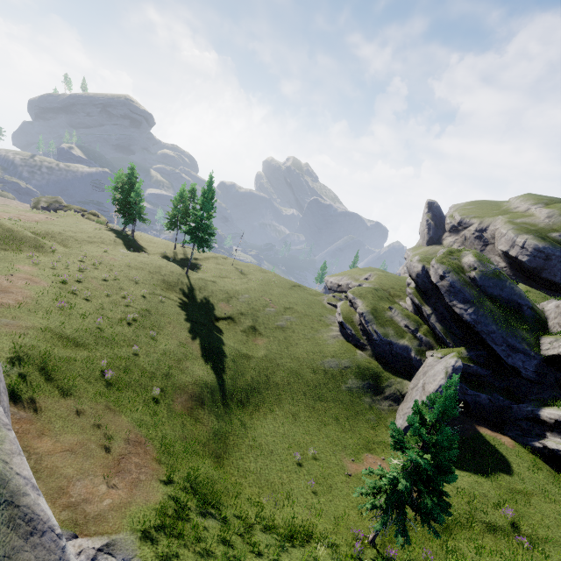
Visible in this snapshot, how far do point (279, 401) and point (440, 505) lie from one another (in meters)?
16.1

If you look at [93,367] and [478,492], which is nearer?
[93,367]

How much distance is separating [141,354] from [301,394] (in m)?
15.8

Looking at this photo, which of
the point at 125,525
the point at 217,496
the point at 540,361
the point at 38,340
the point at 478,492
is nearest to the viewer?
the point at 125,525

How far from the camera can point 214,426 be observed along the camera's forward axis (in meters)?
21.4

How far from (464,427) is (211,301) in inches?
1227

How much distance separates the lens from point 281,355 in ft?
109

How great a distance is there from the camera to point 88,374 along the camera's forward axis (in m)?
17.6

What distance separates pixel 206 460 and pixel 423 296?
31.8m

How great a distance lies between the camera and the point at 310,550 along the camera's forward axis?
1327 cm

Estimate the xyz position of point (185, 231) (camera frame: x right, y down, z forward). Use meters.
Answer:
(-13.66, -6.99, 40.28)

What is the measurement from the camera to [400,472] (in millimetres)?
13539

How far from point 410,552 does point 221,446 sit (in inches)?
509

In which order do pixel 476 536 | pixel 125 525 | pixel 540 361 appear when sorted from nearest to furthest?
pixel 125 525
pixel 476 536
pixel 540 361

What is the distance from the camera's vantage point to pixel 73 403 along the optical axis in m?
15.2

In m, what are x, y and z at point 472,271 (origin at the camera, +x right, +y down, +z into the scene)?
(21.94, -1.05, 32.12)

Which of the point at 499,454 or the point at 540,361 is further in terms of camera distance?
the point at 540,361

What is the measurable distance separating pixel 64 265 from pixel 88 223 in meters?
32.1

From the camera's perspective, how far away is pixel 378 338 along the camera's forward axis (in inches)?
1362

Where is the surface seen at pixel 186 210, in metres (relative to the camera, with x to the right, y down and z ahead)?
(-19.54, -14.45, 58.16)

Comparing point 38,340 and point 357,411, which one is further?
point 357,411

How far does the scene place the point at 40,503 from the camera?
3154mm

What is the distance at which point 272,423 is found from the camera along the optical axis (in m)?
24.8
